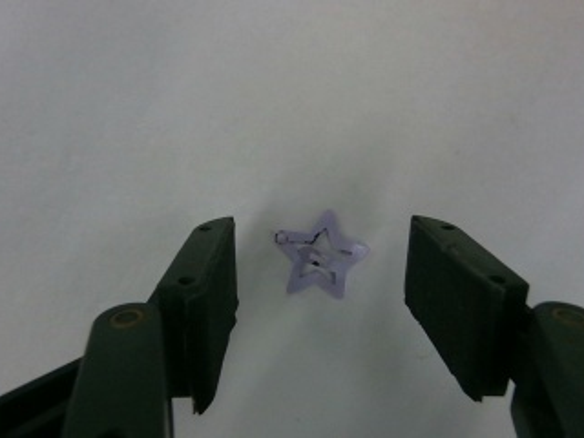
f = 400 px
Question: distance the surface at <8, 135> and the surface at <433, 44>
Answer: 14.0 cm.

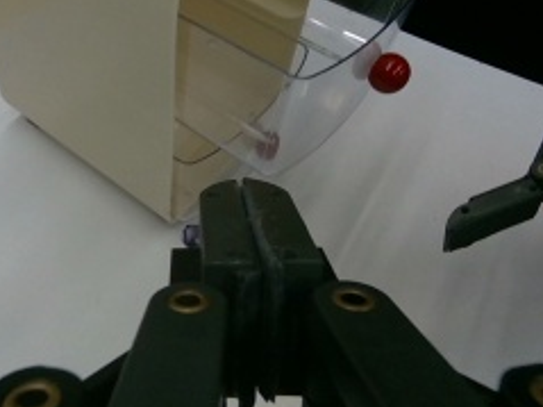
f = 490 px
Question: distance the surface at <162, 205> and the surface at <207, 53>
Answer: 12.5 cm.

